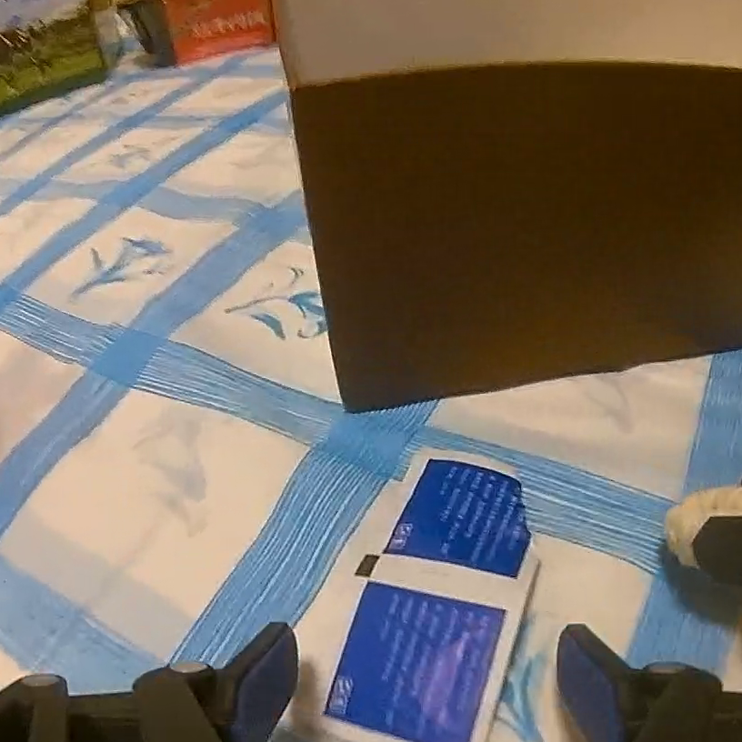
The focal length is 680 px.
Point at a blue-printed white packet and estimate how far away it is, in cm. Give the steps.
Pixel: (425, 649)
Edges: (356, 583), (518, 631)
Apparent span = √((518 - 356)² + (631 - 583)²) = 169 px
Actual span ≈ 4.6 cm
Depth = focal length · actual span / apparent span = 680 · 4.6 / 169 = 18.5 cm
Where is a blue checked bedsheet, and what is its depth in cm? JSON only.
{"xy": [101, 272], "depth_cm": 30.4}
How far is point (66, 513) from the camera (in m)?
0.211
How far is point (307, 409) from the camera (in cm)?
23.6
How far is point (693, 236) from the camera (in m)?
0.202
